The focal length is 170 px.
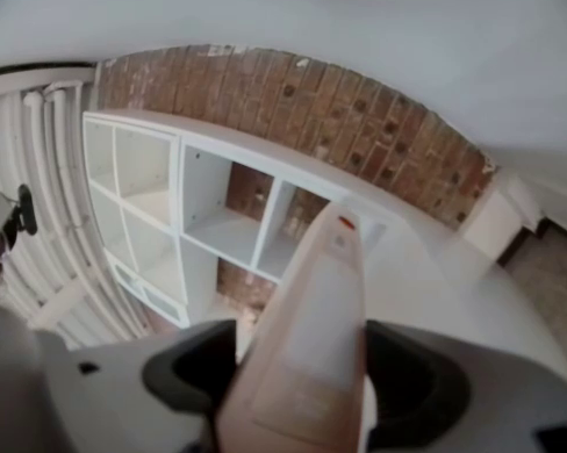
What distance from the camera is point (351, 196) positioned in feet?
0.967

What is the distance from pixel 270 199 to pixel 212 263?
600mm

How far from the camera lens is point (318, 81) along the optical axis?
0.459 m

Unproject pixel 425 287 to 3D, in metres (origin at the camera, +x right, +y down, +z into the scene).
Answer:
(0.173, 0.073, 0.166)

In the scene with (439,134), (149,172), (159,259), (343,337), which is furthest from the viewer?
(159,259)

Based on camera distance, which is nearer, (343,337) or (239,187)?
(343,337)

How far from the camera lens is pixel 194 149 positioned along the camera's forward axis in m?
0.380

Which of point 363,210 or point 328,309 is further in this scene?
point 363,210

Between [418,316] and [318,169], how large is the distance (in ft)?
1.094

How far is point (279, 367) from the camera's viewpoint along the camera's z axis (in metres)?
0.057

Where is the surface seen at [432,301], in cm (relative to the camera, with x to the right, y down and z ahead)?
(16.7, 8.2, 14.6)

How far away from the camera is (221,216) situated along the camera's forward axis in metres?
0.599

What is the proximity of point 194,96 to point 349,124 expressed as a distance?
0.601m

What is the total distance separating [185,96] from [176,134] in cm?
44.3

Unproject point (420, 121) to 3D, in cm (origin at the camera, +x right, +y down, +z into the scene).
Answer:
(41.6, -33.8, 41.2)

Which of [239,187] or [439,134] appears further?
[239,187]

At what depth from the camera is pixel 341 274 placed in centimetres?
10.5

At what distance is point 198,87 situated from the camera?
0.561 metres

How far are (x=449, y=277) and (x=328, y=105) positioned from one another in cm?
55.8

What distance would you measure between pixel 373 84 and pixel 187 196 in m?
0.629

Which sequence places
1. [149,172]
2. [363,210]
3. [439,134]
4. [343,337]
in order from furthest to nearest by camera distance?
[149,172]
[439,134]
[363,210]
[343,337]

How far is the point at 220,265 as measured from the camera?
3.083ft

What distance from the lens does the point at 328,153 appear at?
55.2 centimetres
